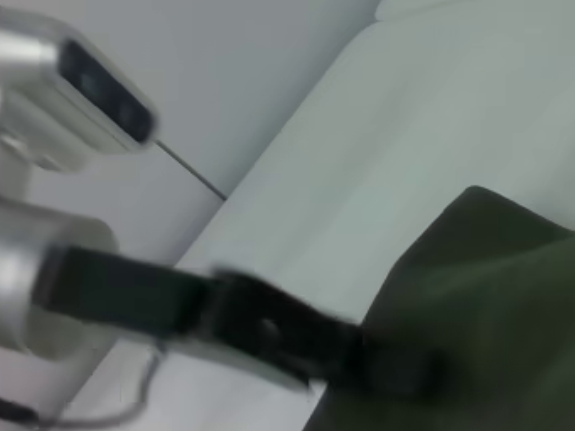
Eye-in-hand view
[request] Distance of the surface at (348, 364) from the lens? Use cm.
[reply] 38.5 centimetres
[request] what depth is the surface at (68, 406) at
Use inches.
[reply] 32.9 inches
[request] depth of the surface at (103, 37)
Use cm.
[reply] 84.7 centimetres
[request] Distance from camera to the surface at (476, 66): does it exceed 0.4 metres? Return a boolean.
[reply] true
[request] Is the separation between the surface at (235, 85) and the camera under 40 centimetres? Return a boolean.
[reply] false
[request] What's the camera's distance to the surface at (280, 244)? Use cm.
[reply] 71.2 centimetres
